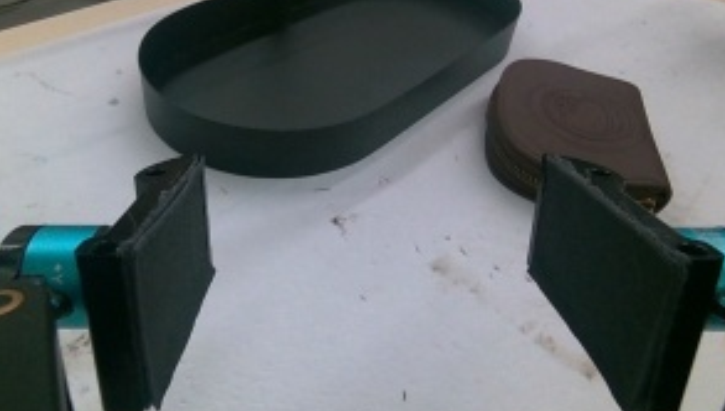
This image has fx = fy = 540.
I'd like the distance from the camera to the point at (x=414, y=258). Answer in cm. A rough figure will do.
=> 24
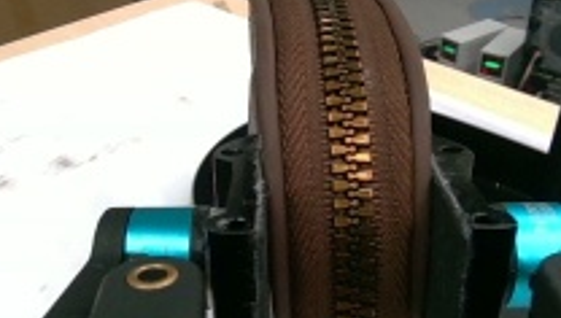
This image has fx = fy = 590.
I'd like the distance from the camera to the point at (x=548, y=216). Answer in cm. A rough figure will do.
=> 9
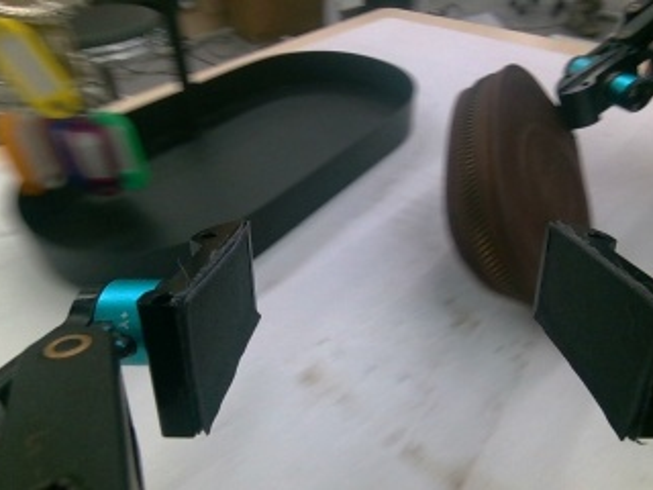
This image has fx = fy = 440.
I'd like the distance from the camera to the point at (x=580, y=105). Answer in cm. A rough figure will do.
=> 21
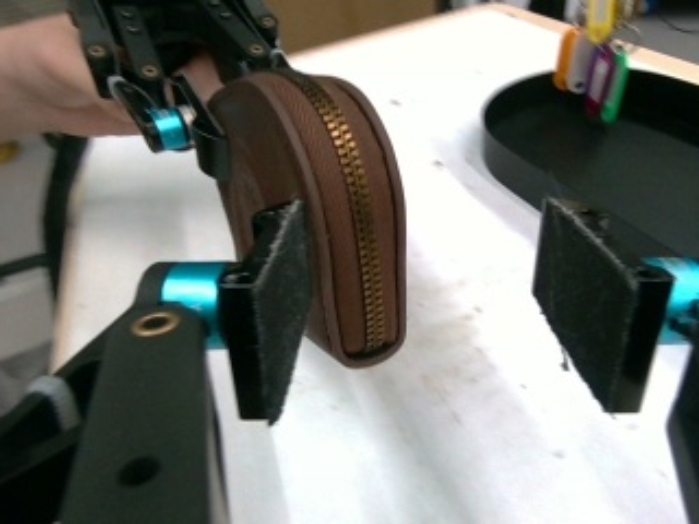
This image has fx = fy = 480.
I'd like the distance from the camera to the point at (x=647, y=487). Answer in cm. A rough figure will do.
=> 16
